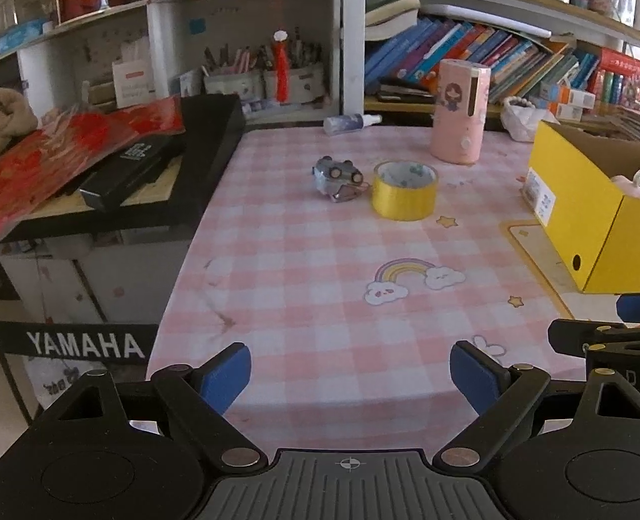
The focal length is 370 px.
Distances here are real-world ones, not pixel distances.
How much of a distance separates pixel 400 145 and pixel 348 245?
31.6 cm

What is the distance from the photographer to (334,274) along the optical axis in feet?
1.18

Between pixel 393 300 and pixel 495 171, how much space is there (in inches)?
13.91

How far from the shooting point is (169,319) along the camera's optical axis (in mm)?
315

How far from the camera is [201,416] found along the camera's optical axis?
0.243 ft

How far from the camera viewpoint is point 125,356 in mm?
818

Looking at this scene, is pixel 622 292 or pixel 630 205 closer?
pixel 630 205

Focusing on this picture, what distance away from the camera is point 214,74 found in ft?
2.63

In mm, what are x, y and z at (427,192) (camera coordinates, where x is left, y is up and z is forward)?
(-123, 78, 414)

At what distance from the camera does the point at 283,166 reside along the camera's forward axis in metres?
0.56

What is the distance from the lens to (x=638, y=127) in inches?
22.89

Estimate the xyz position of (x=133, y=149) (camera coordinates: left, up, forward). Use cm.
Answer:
(28.7, 16.5, 50.5)

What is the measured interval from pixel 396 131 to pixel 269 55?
0.37m

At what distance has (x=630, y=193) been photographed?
28.4cm

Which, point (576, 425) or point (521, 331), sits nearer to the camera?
point (576, 425)

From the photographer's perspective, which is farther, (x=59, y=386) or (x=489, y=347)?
(x=59, y=386)

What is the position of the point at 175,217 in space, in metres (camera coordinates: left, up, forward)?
(0.198, 0.057, 0.486)

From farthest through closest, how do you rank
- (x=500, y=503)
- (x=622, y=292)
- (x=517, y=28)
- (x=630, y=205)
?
(x=517, y=28)
(x=622, y=292)
(x=630, y=205)
(x=500, y=503)

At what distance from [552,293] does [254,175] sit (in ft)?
1.39

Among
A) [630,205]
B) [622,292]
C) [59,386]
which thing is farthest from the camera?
[59,386]

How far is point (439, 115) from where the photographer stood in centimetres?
54.1

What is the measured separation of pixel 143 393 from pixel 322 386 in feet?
0.63

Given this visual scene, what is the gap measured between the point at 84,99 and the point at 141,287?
22.98 inches
